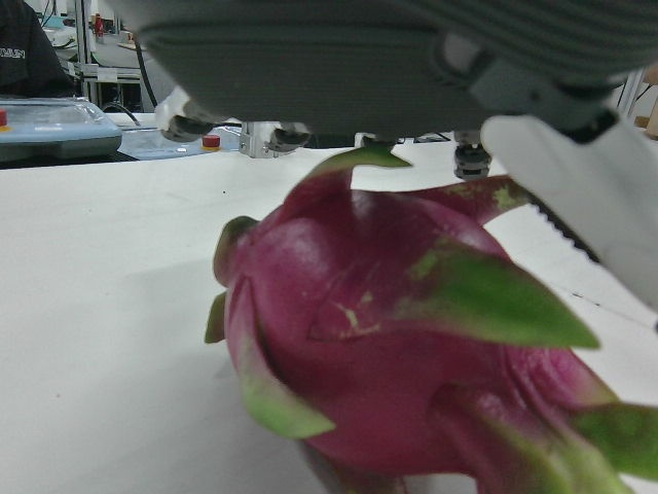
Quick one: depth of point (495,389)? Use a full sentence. The photo places point (495,389) at a depth of 106 mm.
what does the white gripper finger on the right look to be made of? plastic, by the look of it
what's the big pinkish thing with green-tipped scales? a dragon fruit
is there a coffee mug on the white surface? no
